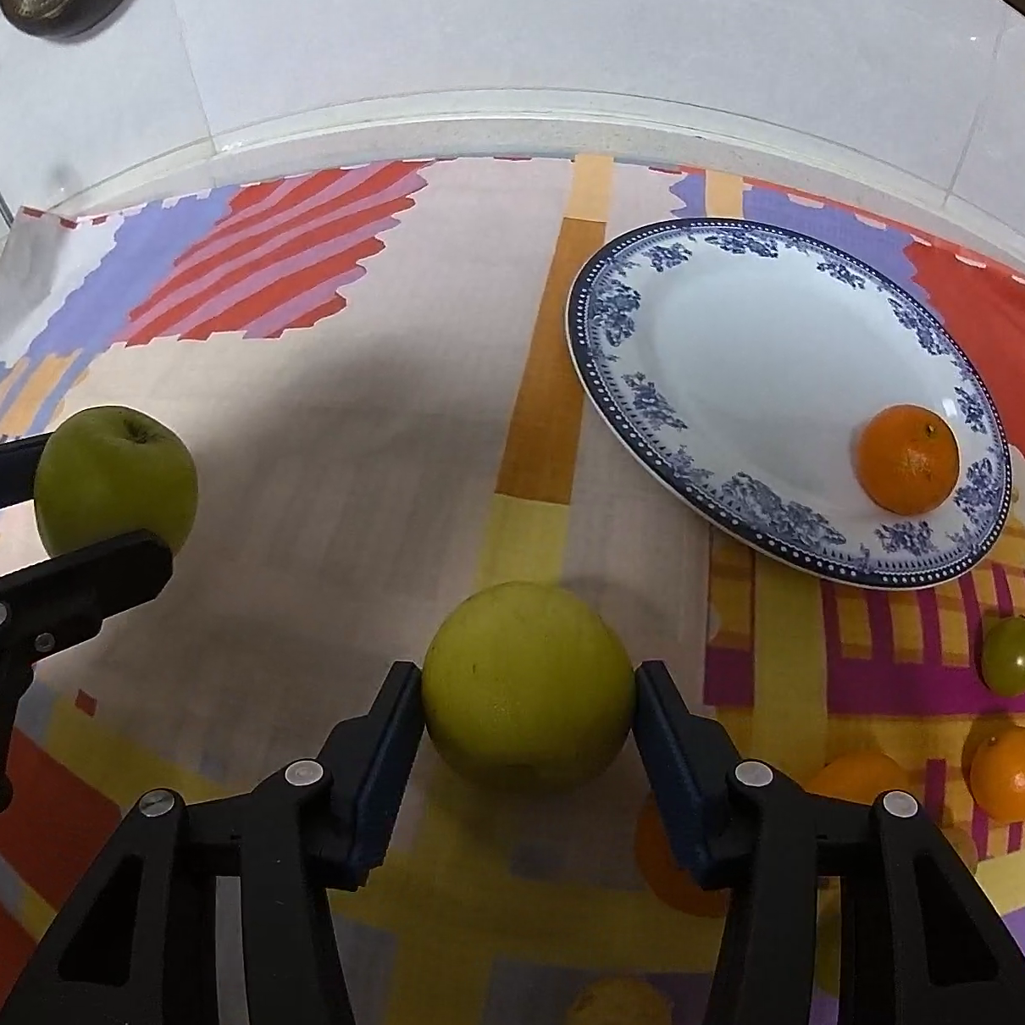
If you cut the picture in two and binned the half with the apple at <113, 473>, which half, left or right, did you bin? Format: JSON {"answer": "left"}
If the yellow-green round fruit at <527, 683> and the apple got mixed up and traded places, where would the yellow-green round fruit at <527, 683> sit relative to the apple afterward, left or right? Format: JSON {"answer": "left"}
Which half of the photo should I crop off to remove the part of the blue-rimmed white plate at <739, 350>, left or right? Format: JSON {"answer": "right"}
